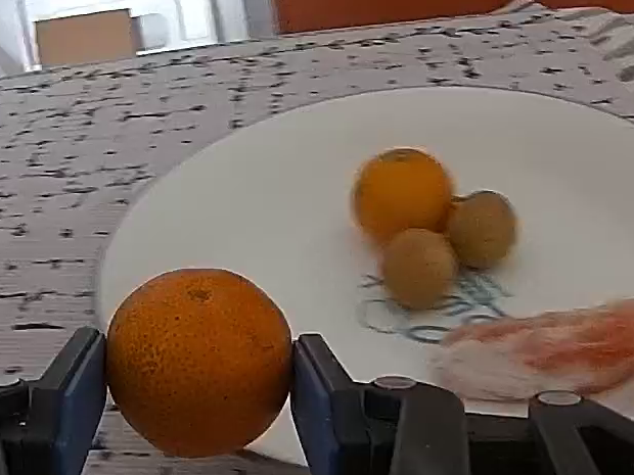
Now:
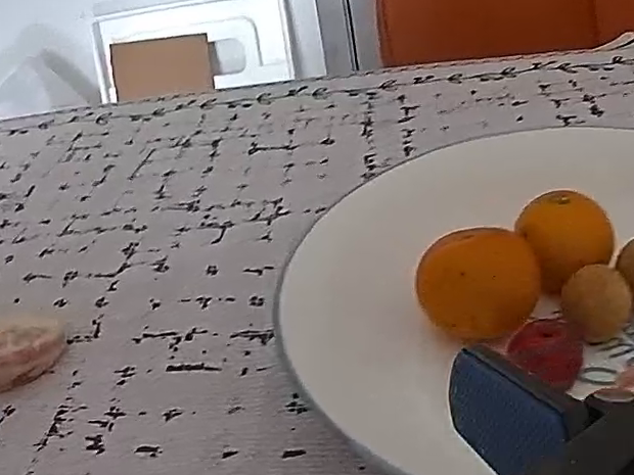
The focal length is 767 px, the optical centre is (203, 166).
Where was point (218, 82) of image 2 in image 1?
[142, 57]
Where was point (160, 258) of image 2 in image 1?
[20, 223]
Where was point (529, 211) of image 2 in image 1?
[367, 170]
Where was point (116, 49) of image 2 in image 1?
[40, 26]
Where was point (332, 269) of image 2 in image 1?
[164, 228]
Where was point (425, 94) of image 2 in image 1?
[303, 60]
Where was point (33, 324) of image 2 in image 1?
out of view
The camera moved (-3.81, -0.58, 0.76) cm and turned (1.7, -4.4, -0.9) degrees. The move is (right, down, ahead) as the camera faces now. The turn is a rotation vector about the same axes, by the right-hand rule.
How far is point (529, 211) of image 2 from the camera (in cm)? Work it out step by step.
Same point in image 1: (367, 170)
Lens distortion: too large to triangulate
Estimated depth: about 25.7 cm
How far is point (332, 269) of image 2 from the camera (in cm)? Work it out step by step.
Same point in image 1: (164, 228)
Lens distortion: small
Corrected for the turn = (164, 228) rotated by (-1.7, 4.4, 0.9) degrees = (222, 251)
Shift in x = 222 - 332 = -110 px
Pixels from centre = 222 - 203 = 19 px
Depth = (focal length * move right - pixels from centre * move ahead) / shift = (767 * (-3.81) - 19 * 0.76) / (-110) = (-2922.27 - 14.44) / (-110) = -2936.71 / (-110) = 26.7 cm
